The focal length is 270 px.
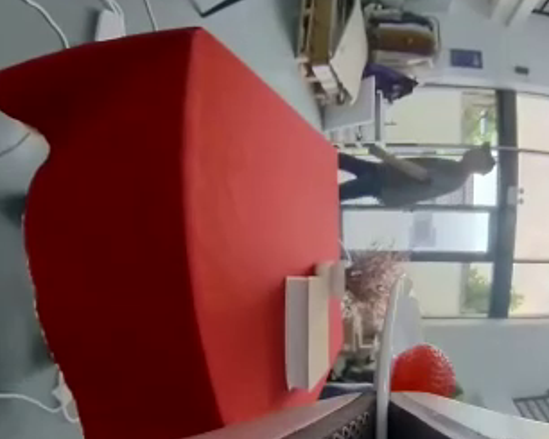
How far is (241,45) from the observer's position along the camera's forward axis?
181.4 centimetres

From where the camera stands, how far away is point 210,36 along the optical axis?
30.6cm

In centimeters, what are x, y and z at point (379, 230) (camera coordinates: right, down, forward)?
(145.8, 13.1, 365.5)

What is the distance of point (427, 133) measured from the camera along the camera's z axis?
10.856 ft

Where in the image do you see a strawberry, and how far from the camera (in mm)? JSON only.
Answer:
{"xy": [424, 373], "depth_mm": 98}

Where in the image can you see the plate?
(392, 327)

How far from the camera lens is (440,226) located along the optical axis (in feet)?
10.787

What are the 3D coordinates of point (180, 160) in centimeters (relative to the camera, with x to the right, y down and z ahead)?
(-9.7, -6.0, 29.3)

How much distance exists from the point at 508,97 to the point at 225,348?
14.871 feet

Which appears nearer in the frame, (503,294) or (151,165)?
(151,165)

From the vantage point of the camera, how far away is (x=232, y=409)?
319 millimetres

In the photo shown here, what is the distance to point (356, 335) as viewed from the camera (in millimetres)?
2873

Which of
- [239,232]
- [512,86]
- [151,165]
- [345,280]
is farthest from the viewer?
[512,86]

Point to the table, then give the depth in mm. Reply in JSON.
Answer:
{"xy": [174, 237], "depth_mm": 296}

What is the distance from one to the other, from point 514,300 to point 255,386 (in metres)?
4.281

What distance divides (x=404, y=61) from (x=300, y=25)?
134.8 cm

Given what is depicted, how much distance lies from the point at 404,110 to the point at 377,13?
4.347 feet

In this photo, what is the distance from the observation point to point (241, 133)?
38.5cm

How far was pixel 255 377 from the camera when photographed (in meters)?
0.380
